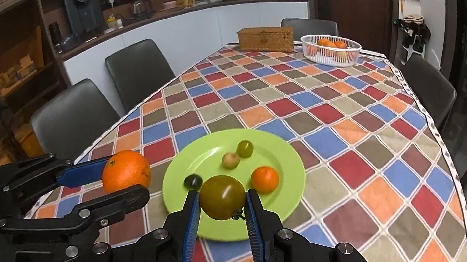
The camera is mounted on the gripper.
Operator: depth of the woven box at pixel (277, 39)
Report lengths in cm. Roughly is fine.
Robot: The camera is 81 cm from the woven box at pixel (277, 39).
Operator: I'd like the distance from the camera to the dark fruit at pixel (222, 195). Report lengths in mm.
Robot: It's roughly 113 mm from the lens.
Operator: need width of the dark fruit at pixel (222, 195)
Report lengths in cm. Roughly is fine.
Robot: 3 cm or so.
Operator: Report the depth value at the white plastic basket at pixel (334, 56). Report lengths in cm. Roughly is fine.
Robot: The white plastic basket at pixel (334, 56) sits about 62 cm away.
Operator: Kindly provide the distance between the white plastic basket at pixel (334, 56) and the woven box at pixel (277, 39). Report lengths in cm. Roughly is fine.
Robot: roughly 29 cm
